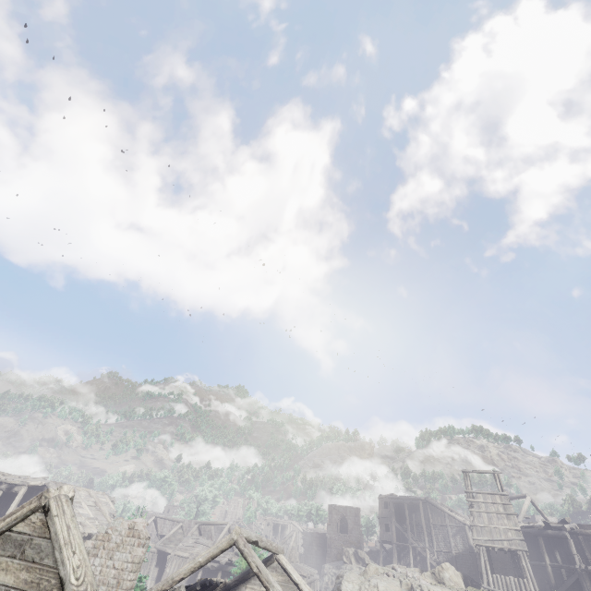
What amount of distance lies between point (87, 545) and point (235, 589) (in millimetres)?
7710

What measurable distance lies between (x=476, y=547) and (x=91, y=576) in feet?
103

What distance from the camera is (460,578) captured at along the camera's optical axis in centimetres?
2383

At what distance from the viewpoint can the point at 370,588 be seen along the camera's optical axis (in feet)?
70.1

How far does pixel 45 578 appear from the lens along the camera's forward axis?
17.1 feet

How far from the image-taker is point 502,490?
1042 inches

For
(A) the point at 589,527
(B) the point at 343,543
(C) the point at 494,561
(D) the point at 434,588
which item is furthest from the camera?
(B) the point at 343,543

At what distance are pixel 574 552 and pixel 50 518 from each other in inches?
1524

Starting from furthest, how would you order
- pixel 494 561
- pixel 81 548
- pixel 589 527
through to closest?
1. pixel 494 561
2. pixel 589 527
3. pixel 81 548

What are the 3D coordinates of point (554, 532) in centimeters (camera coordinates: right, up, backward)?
(2342, -2142, -2672)

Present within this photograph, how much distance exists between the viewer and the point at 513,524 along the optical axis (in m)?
24.6

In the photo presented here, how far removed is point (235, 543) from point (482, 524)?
80.2 feet

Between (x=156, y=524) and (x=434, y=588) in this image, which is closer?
(x=434, y=588)

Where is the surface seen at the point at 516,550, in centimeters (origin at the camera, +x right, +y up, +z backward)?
(1781, -2056, -2380)

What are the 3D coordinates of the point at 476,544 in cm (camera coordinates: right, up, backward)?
(1517, -2080, -2470)

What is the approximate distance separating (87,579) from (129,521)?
1310 cm

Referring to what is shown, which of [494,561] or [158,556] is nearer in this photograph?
[494,561]

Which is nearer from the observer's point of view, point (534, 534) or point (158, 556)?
point (534, 534)

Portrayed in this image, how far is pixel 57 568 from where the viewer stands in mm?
5238

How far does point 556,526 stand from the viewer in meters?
27.3

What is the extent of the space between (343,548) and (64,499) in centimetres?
4965

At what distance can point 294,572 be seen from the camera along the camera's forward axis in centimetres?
1498

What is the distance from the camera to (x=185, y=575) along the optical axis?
40.2 feet
